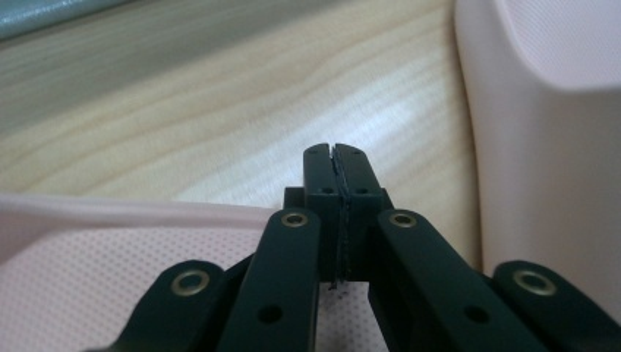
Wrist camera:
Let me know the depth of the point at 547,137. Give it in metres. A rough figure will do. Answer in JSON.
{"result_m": 0.11}
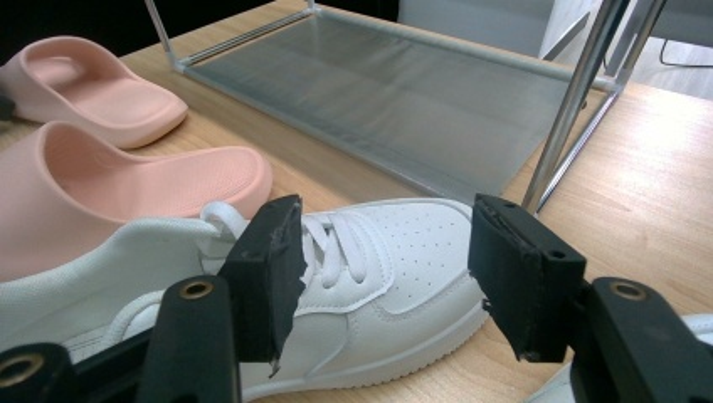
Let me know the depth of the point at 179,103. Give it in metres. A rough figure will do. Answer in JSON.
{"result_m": 0.39}
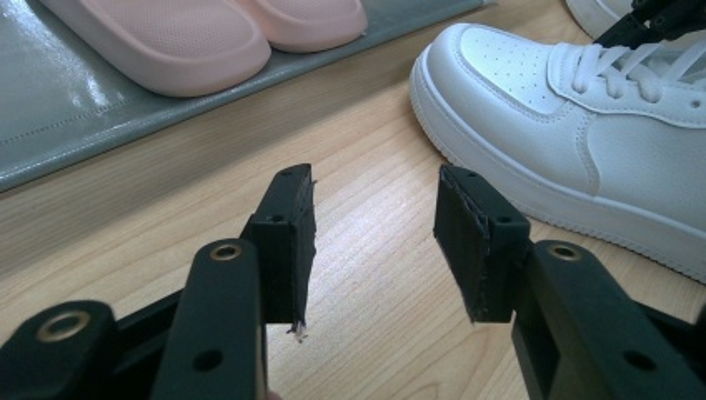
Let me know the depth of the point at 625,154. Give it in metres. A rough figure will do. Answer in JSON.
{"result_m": 0.19}
